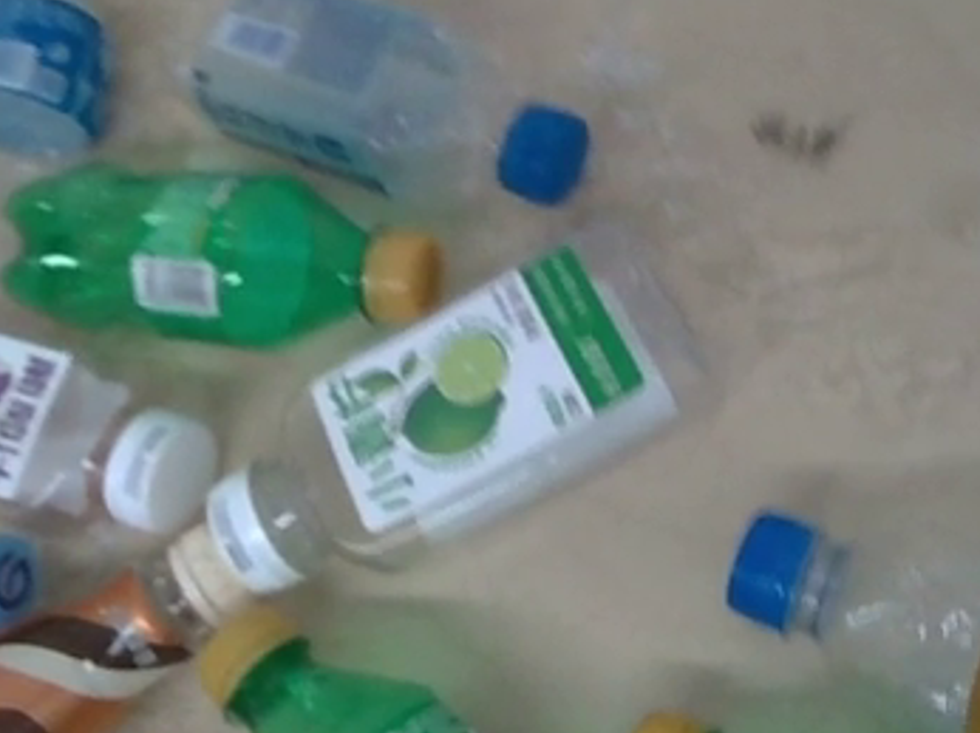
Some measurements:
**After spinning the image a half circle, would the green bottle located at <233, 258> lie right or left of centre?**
right

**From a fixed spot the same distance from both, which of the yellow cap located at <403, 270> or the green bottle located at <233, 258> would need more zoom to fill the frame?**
the yellow cap

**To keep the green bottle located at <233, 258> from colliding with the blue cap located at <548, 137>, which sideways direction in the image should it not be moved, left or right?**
right

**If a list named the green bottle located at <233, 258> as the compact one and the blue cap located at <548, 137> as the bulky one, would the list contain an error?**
yes

